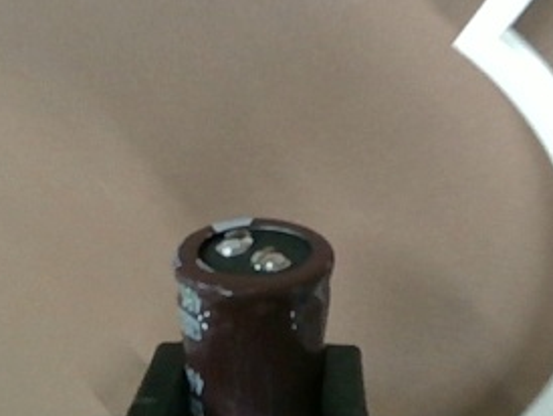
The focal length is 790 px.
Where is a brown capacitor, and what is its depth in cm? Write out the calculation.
Position in the image: (251, 275)
Opposite edges: (190, 392), (319, 392)
Size in the image = 319 - 190 = 129 px
Real size ≈ 2.4 cm
Distance from the camera = focal length · real size / size in the image = 790 · 2.4 / 129 = 14.7 cm
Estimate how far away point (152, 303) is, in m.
0.254
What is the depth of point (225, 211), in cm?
23.9
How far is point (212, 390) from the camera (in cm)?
14.1
